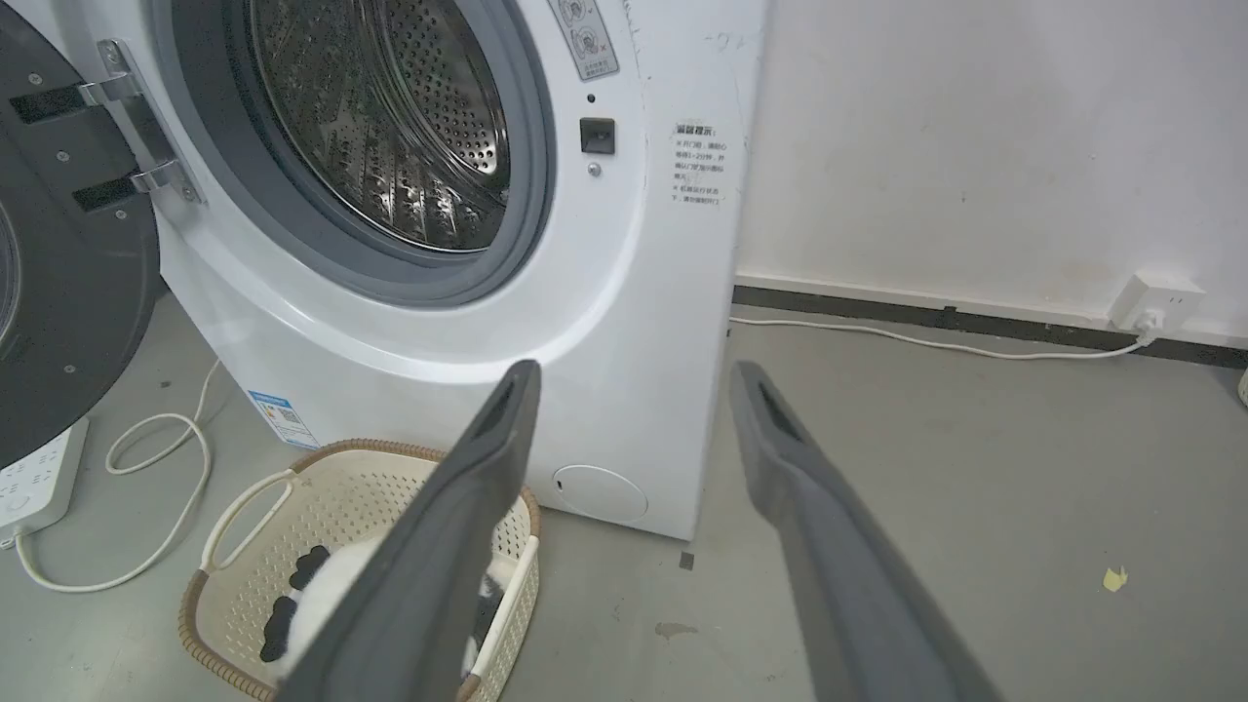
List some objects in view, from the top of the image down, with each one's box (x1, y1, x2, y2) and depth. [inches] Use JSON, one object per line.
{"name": "white washing machine", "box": [8, 0, 767, 539], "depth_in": 21.0}
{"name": "white power cord", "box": [729, 310, 1162, 360], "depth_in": 28.8}
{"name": "beige laundry basket", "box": [179, 440, 540, 702], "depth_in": 21.9}

